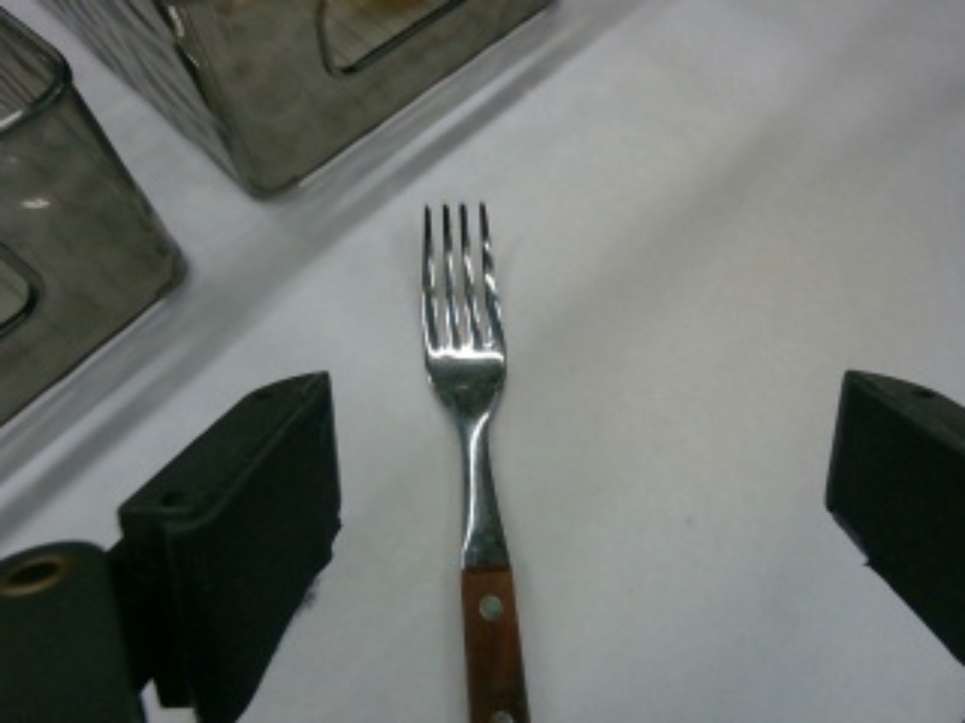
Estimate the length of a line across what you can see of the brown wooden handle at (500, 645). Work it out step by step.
Actual size ~ 1.3 cm
Edges: (466, 649), (520, 643)
Size in the image = sqrt((520 - 466)**2 + (649 - 643)**2) = 54 px
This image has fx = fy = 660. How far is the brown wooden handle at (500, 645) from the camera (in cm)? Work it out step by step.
Distance from the camera = focal length * actual size / size in the image = 660 * 1.3 / 54 = 15.9 cm
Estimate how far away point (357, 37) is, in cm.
19.7
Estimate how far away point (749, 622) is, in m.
0.180
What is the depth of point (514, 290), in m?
0.210
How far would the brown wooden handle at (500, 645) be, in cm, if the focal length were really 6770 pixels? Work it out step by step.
Distance from the camera = focal length * actual size / size in the image = 6770 * 1.3 / 54 = 163.0 cm
